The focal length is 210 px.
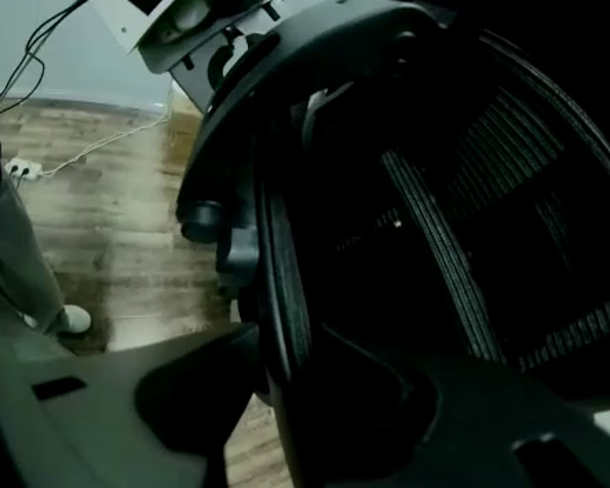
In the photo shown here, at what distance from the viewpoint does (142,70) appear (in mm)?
881

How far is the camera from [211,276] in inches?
39.57

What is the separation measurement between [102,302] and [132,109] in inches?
54.13

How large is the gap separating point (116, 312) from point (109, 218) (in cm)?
47.0

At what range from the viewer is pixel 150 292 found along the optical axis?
2.641ft

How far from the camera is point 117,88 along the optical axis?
906 millimetres

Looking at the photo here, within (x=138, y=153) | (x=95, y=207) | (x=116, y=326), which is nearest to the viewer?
(x=116, y=326)

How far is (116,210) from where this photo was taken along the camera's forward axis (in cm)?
82.3

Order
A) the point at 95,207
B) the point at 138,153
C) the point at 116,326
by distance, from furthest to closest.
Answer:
the point at 138,153
the point at 95,207
the point at 116,326

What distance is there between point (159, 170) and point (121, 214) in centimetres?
37.2

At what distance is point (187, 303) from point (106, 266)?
16.64 inches

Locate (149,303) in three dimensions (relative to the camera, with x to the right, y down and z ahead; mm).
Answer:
(-690, 286, 786)

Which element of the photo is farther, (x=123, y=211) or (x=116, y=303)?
(x=123, y=211)

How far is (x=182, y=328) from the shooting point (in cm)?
83.0

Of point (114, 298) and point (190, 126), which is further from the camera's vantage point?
point (190, 126)

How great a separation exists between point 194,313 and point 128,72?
1.62m

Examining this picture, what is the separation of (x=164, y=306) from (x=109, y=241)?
1.368 ft

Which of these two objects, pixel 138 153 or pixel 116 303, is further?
pixel 138 153

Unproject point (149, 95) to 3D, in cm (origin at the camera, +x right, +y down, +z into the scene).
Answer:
(-113.7, -107.2, 106.3)

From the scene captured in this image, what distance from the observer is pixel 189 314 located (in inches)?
34.33

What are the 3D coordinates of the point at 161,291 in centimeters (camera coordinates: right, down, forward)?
(-65.7, 23.4, 83.8)

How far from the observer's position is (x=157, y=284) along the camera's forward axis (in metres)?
0.84

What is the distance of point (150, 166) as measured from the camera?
3.351ft
